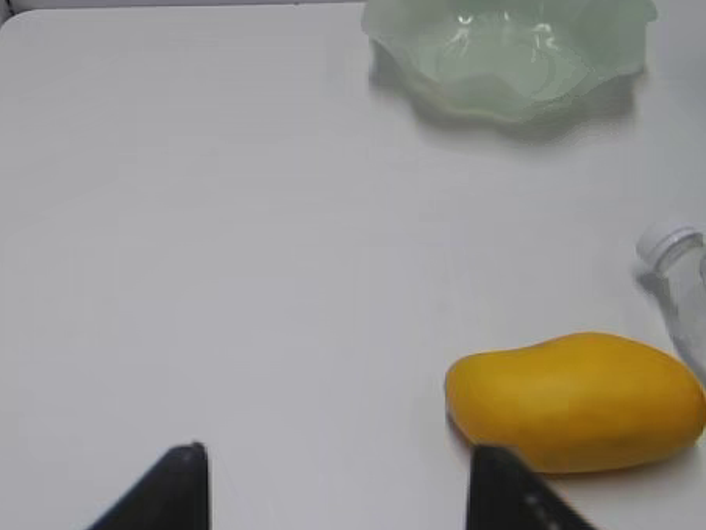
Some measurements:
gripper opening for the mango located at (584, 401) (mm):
66
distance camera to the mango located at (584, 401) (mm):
344
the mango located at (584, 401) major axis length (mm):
112
